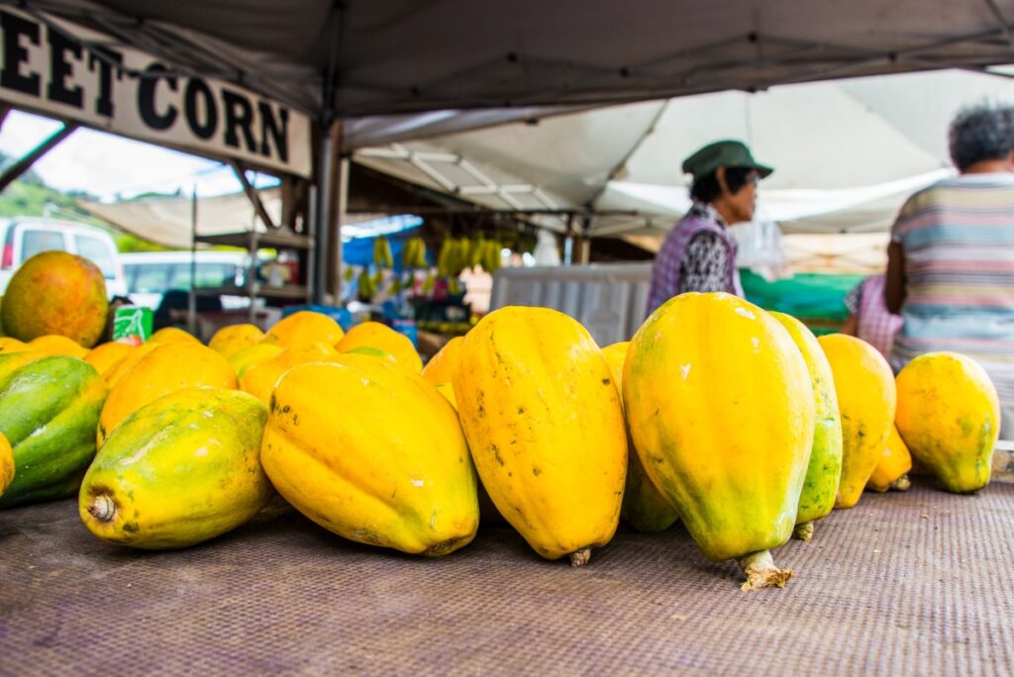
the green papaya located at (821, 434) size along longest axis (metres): 0.22
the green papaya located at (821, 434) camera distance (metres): 0.97
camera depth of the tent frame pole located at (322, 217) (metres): 3.34
